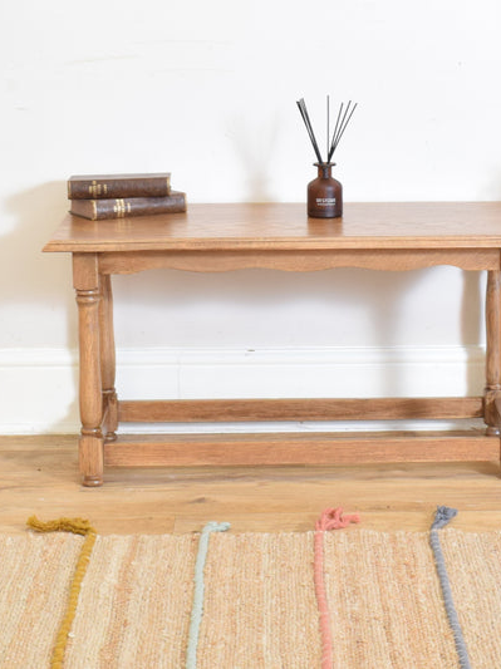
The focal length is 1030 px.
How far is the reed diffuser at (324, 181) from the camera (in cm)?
264.5
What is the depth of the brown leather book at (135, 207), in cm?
268.0
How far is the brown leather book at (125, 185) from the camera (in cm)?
267.0
